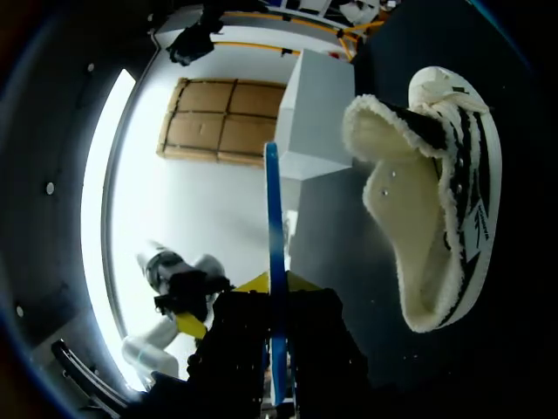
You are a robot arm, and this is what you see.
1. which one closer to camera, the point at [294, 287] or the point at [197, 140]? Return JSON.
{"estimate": "point at [294, 287]"}
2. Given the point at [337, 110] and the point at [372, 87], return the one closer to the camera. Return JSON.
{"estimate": "point at [372, 87]"}
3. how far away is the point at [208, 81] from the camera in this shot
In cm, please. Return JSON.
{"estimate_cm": 135.9}
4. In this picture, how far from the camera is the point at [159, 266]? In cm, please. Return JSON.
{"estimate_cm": 27.3}
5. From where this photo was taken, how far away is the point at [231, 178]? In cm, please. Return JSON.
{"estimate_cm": 150.8}
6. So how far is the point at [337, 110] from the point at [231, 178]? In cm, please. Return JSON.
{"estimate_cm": 127.5}
